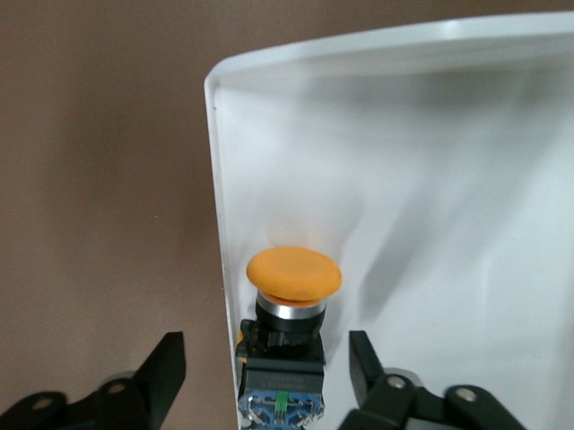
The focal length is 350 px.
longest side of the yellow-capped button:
1.5 in
